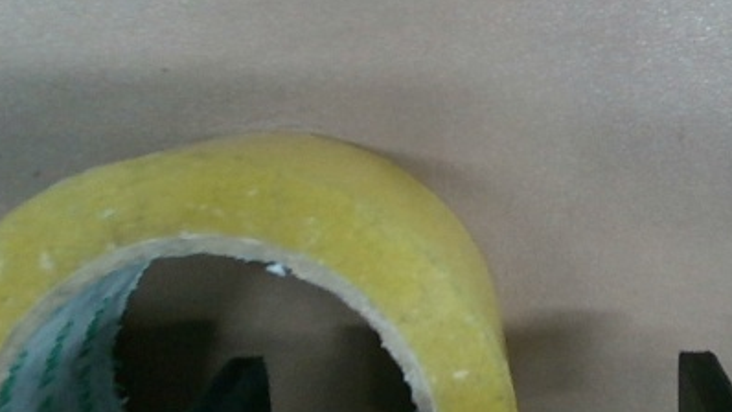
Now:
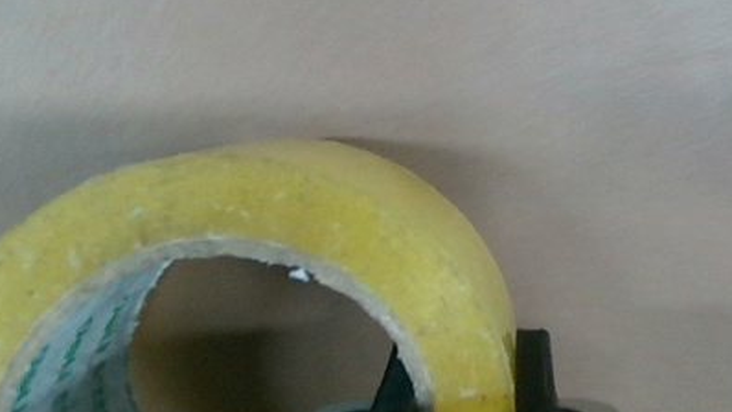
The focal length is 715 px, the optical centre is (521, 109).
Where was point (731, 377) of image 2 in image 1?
out of view
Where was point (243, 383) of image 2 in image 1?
hidden
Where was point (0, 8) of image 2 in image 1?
out of view
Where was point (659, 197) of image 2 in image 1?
out of view
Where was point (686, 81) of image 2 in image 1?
out of view
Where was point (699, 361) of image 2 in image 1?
out of view
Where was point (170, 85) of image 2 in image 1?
out of view
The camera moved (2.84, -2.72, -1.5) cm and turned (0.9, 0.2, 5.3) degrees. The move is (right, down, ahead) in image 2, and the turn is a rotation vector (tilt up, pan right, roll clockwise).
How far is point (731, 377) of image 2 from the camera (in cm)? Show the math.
Match in image 1: out of view, so can't triangulate
Depth ≈ 19.4 cm
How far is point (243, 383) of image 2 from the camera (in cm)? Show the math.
Match in image 1: hidden, so can't triangulate
Depth ≈ 18.3 cm
